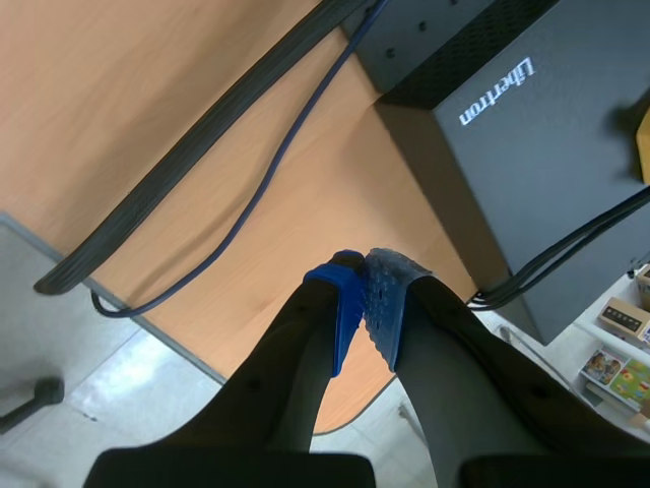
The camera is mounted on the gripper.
Taking 20 cm as the threshold, is point (635,262) beyond it from the camera? (yes/no) -> Yes
Tell me the distance between point (291,98) and point (174,419). Answer in cm. -> 118.0
What's nearer the camera in this picture, point (137,410) or point (23,164)? -> point (23,164)
